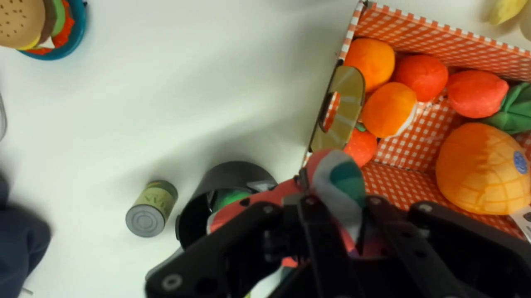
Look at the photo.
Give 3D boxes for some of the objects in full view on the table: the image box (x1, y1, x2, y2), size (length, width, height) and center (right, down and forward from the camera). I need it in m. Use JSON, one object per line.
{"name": "green toy can", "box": [126, 180, 178, 238], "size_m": [0.048, 0.041, 0.063], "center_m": [-0.136, 0.068, 0.375]}

